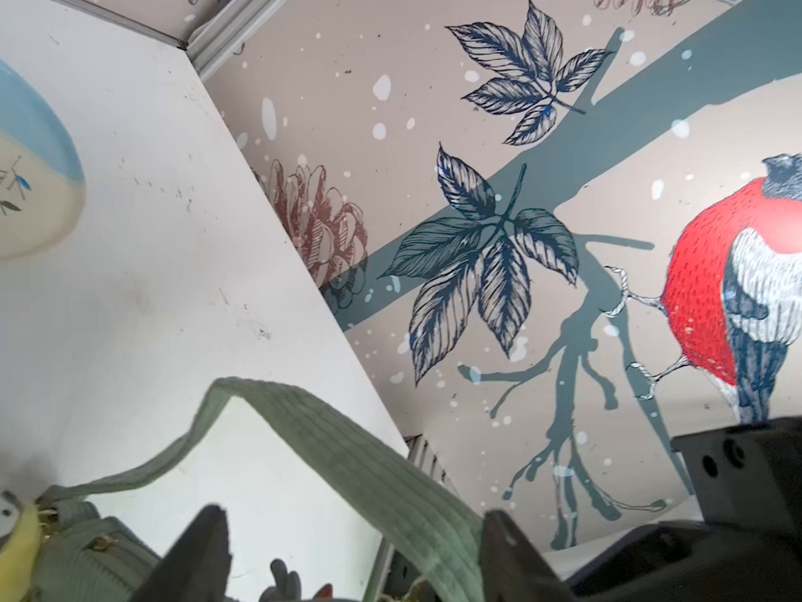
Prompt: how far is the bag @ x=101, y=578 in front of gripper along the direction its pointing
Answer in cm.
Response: 6.2

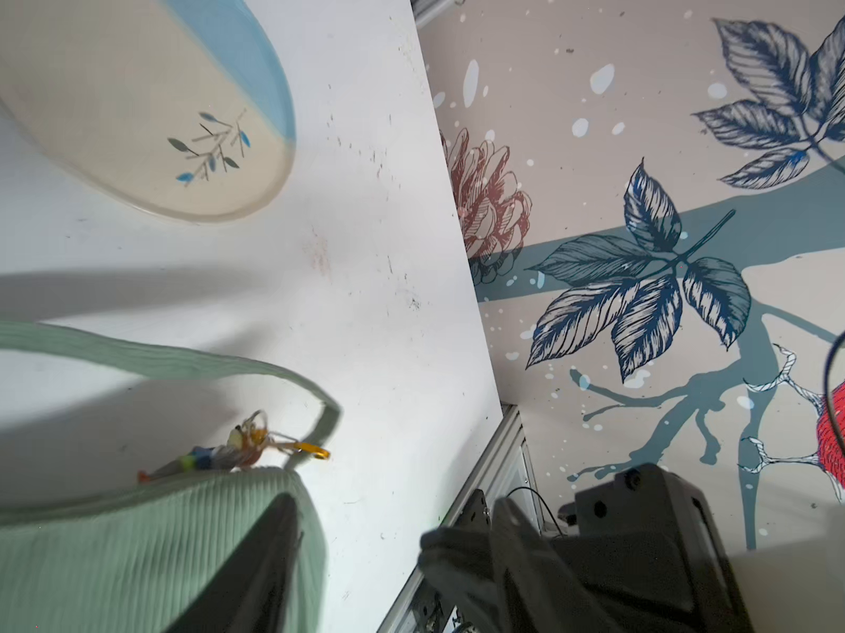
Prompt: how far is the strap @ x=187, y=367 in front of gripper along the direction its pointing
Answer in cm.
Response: 15.2

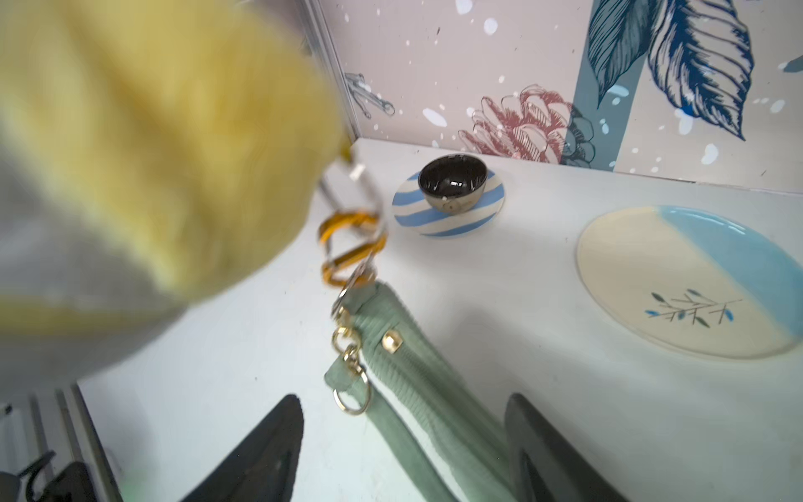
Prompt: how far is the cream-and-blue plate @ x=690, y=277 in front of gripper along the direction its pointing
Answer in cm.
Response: 21.7

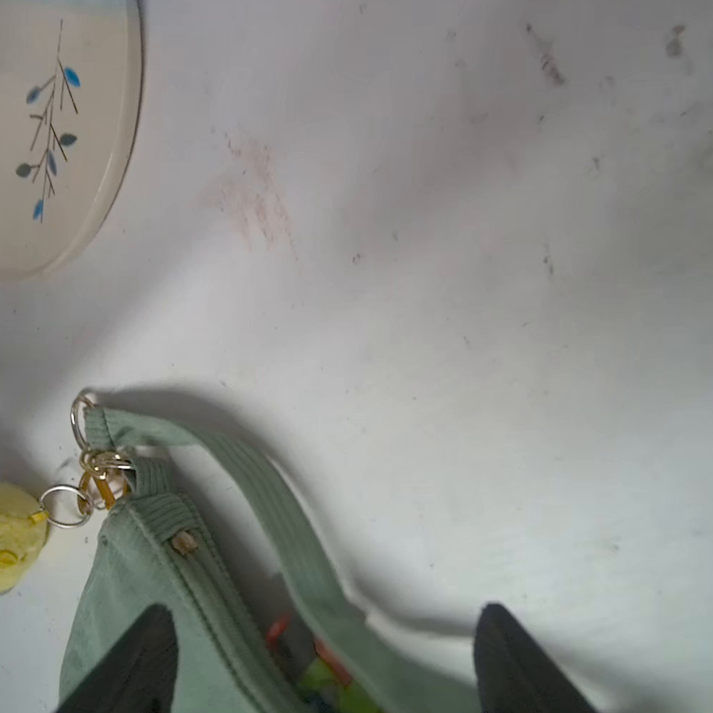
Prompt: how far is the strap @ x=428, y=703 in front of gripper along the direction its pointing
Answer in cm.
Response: 4.8

